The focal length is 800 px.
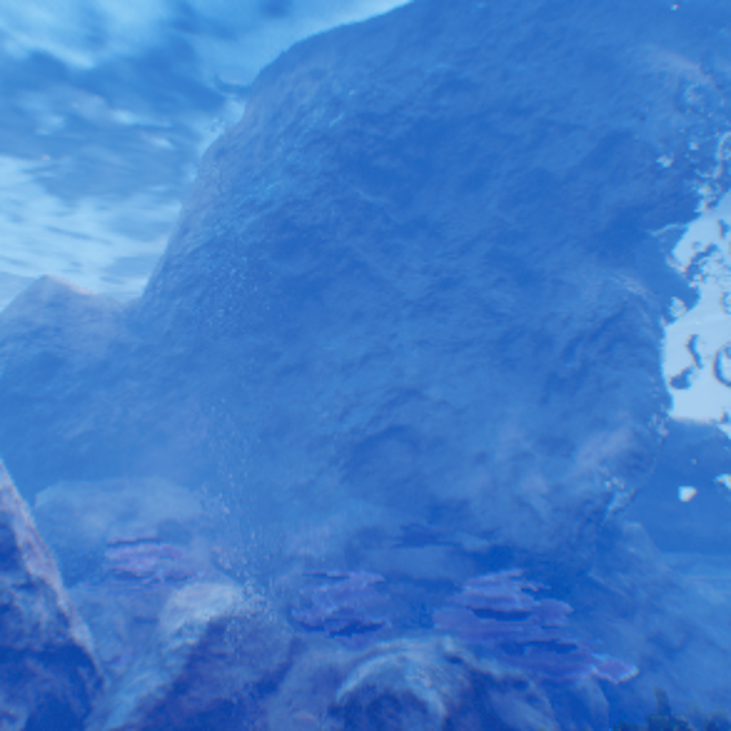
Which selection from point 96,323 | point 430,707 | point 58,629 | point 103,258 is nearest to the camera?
point 430,707

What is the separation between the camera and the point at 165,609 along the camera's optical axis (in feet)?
31.1

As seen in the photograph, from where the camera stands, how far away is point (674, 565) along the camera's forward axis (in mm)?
13569

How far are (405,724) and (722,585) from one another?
728cm

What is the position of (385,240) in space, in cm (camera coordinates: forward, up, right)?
(1360, 220, 27)

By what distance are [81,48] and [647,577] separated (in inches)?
518

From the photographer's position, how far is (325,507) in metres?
12.7

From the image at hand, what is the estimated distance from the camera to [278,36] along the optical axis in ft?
47.1

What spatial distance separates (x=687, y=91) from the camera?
1245 cm

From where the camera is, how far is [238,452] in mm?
13467

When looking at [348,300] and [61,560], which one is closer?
[61,560]

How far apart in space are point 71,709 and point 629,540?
8.35 meters

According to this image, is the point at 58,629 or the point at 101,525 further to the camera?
the point at 101,525

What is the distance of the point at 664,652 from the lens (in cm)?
1199

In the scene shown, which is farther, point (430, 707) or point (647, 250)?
point (647, 250)

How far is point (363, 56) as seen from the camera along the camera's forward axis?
13.5 metres

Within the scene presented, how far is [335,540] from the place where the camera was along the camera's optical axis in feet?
40.1

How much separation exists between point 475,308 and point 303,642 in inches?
243

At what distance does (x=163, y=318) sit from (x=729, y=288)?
31.5m

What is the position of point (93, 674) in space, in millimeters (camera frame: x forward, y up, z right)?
(8846, -3319, -3015)

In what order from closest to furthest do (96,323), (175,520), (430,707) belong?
1. (430,707)
2. (175,520)
3. (96,323)

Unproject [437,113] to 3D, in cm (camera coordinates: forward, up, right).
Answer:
(1341, 435, 117)

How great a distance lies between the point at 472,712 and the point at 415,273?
23.9 feet
